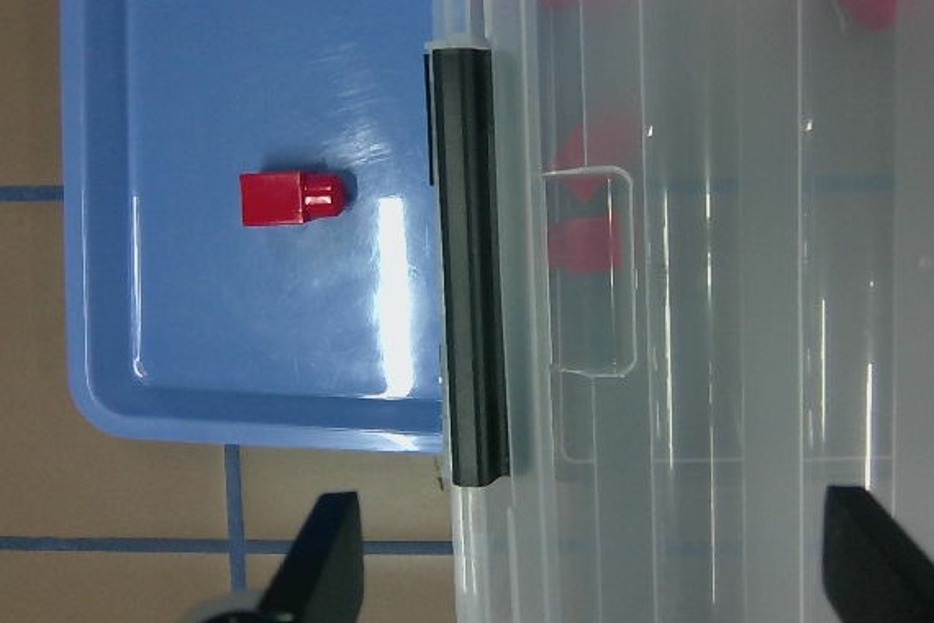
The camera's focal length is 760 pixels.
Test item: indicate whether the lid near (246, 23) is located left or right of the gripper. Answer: Left
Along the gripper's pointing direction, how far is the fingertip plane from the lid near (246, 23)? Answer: 32.2 cm
